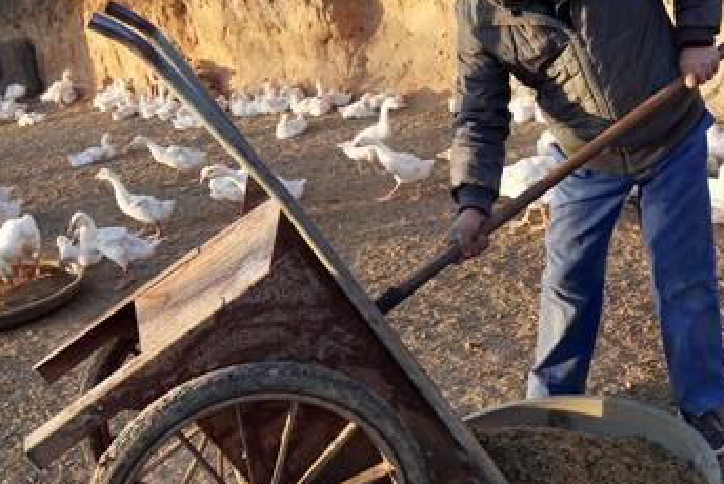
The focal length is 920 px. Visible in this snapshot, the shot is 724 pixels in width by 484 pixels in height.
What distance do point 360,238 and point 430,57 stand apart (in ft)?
22.2

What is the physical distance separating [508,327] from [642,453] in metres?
1.78

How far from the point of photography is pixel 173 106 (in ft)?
46.5

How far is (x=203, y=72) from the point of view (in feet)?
54.5

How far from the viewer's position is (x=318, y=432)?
2649 millimetres

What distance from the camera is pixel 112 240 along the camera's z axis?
6.57 m

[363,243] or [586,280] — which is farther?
[363,243]

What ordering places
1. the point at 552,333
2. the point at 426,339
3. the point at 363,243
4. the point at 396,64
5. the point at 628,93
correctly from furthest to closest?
the point at 396,64 → the point at 363,243 → the point at 426,339 → the point at 552,333 → the point at 628,93

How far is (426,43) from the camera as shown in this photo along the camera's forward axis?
13211 millimetres

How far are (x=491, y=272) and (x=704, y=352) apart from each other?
8.03 feet

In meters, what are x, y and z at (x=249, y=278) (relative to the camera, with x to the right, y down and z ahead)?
(-0.29, 0.10, 2.44)

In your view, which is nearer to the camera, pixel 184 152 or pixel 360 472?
pixel 360 472

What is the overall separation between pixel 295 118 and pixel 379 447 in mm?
9379

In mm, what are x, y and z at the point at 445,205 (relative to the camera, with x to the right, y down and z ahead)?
(679, -299, 7409)

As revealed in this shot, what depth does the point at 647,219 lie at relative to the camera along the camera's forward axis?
3.24 meters

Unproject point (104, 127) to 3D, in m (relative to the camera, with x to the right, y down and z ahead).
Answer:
(-4.08, -1.83, 14.99)

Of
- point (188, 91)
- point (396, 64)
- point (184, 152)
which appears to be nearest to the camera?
point (188, 91)

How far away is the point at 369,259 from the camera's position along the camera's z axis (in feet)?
21.3

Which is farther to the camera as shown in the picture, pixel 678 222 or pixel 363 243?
pixel 363 243

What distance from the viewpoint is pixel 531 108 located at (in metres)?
9.56

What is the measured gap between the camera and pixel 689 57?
2.93 meters

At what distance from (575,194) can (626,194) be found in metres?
0.18

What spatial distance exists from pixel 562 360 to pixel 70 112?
51.4ft
